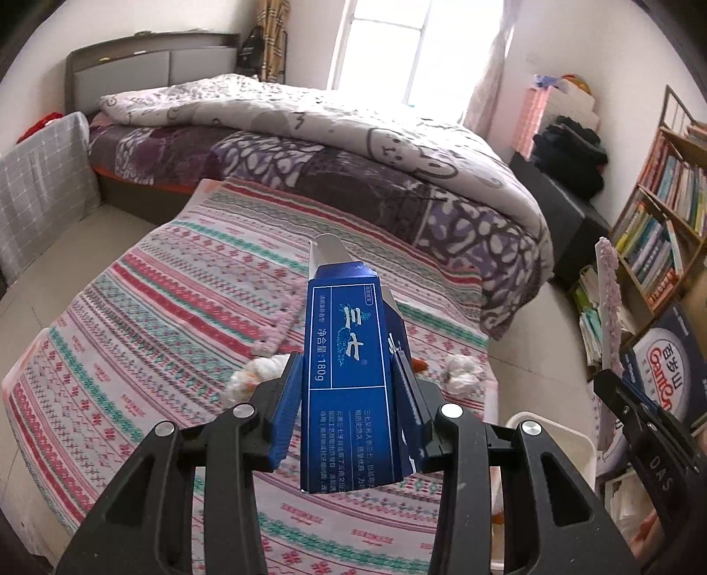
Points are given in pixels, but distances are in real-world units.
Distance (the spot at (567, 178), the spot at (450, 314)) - 155.6 centimetres
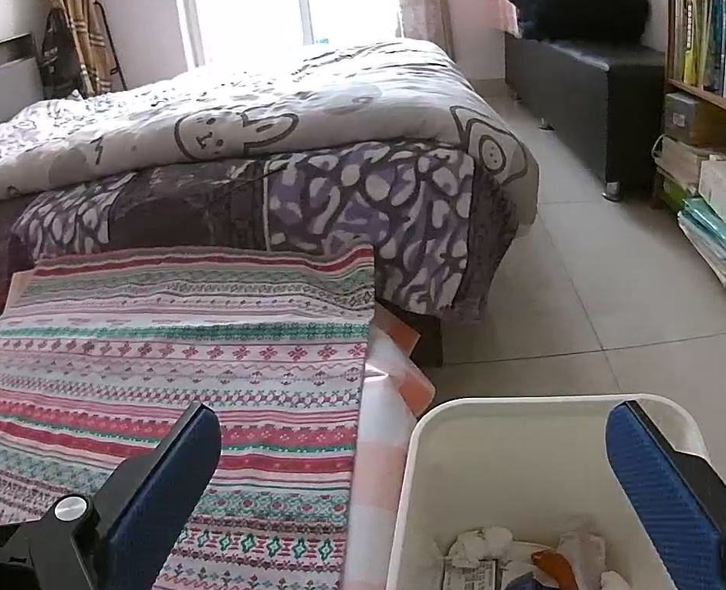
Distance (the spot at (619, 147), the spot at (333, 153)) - 84.5 centimetres
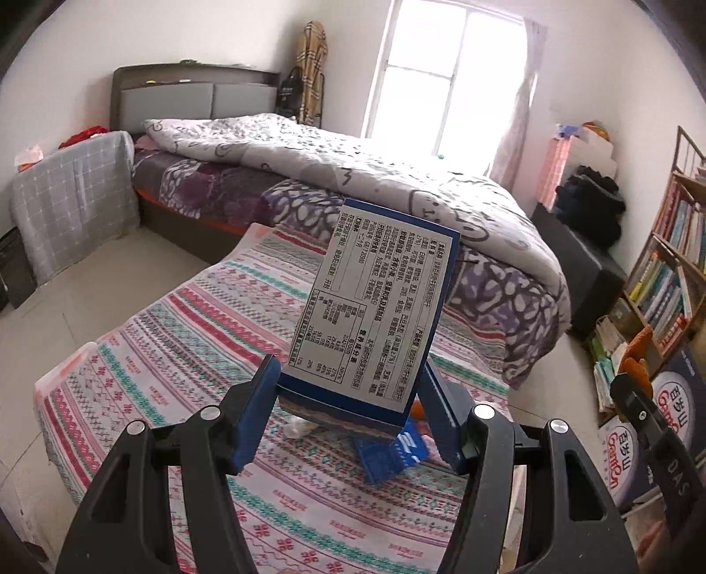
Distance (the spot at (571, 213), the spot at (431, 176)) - 103.4 centimetres
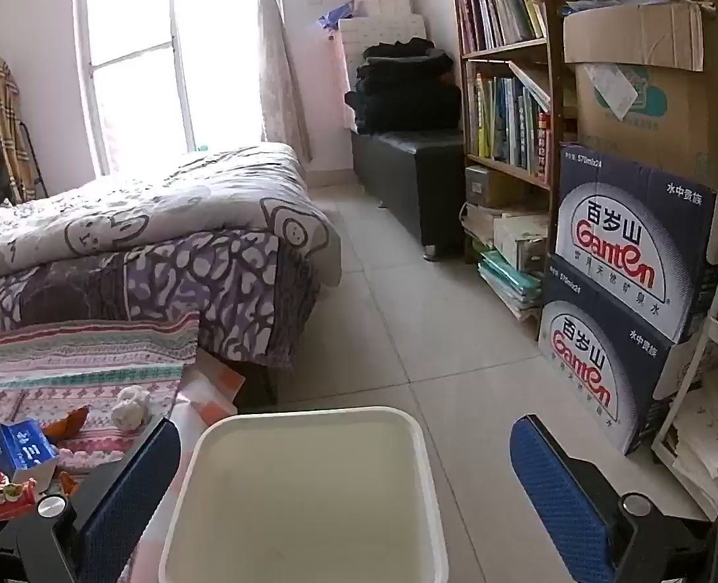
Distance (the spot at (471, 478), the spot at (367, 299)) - 66.2 centimetres
